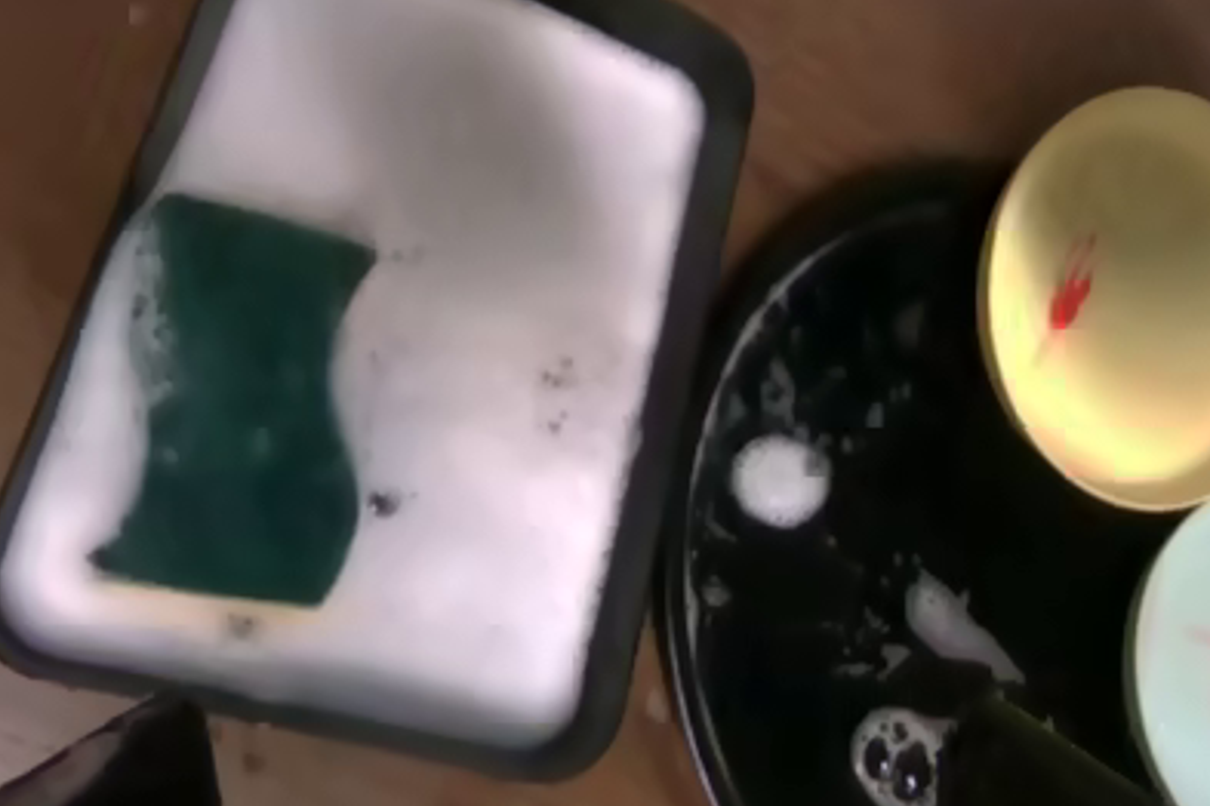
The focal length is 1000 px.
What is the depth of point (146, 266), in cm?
28.9
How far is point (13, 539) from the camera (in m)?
0.277
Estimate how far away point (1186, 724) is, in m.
0.433
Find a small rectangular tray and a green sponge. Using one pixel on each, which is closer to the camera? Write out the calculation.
Small rectangular tray: pixel (426, 35), depth ~ 35.0 cm
Green sponge: pixel (241, 518), depth ~ 28.9 cm
Compare the depths: 28.9 < 35.0
Closer to the camera: green sponge
